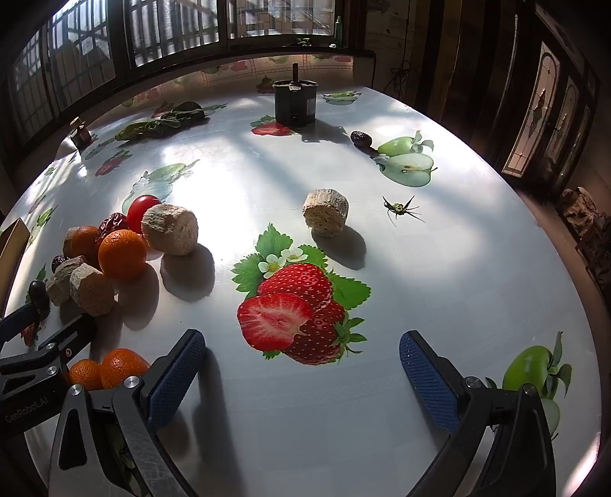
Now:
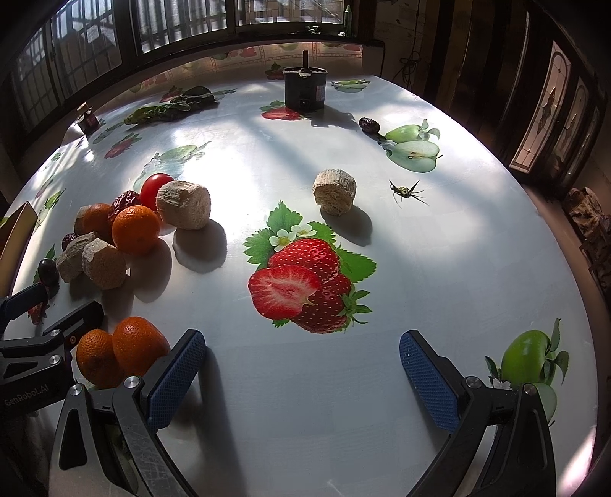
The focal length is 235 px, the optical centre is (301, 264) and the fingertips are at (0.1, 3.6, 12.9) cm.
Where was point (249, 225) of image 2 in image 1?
[237, 250]
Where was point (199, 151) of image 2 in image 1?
[187, 170]
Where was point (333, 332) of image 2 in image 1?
[326, 363]
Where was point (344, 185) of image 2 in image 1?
[335, 206]
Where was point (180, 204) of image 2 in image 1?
[165, 230]
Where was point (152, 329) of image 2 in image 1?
[140, 362]
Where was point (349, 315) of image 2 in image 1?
[343, 345]
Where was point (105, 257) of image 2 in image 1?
[92, 283]
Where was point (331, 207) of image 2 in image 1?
[322, 229]
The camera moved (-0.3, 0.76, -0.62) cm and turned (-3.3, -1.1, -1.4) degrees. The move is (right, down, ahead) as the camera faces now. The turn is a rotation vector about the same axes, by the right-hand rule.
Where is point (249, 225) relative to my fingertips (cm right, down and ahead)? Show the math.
In image 1: (237, 250)
Lens distortion: small
Without the rotation = (237, 250) rotated by (3.3, 1.1, 1.4) degrees = (242, 235)
Shift in y = 235 - 225 = 10 px
Pixels from centre = 235 - 264 = -29 px
Depth = (focal length * move down - pixels from centre * move ahead) / shift = (235 * 0.76 - (-29) * (-0.62)) / 10 = (178.6 - 17.98) / 10 = 160.62 / 10 = 16.1 cm
Right of the camera = (x - centre x) * depth / focal length = (249 - 301) * 16.1 / 235 = -3.6 cm
Down from the camera = (y - centre y) * depth / focal length = (225 - 264) * 16.1 / 235 = -2.7 cm
From the fingertips = (right, down, depth) - fingertips = (-3.6, -2.7, 16.1) - (0.1, 3.6, 12.9) = (-3.7, -6.3, 3.2) cm
Would the fingertips close on that exact spot? no
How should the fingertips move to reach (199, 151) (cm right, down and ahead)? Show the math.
In image 1: (187, 170)
Lens distortion: too large to triangulate
Depth ~ 21.7 cm
Right of the camera ~ -11.2 cm
Down from the camera ~ -12.2 cm
From the fingertips = (right, down, depth) - fingertips = (-11.2, -12.2, 21.7) - (0.1, 3.6, 12.9) = (-11.3, -15.8, 8.8) cm
Would the fingertips close on that exact spot? no
